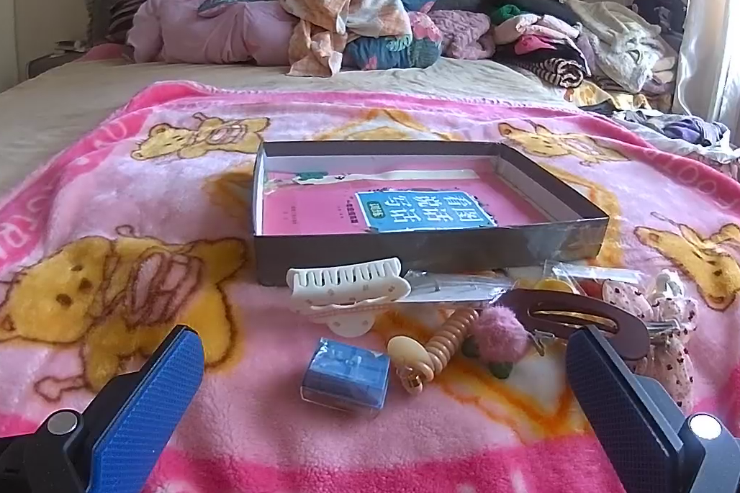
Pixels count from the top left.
(1) How wide should I open the fingers to get around the pink pom-pom near x=504, y=341?
A) 0.030 m
B) 0.129 m
C) 0.062 m
Solution: A
(2) What is the distance between the camera and the pink pom-pom near x=504, y=341?
A) 0.127 m
B) 0.249 m
Solution: B
(3) I'd like the distance from the camera to the shallow grey-walled box near x=576, y=227.
A) 3.194 m
B) 0.352 m
C) 1.531 m
D) 0.734 m
Solution: B
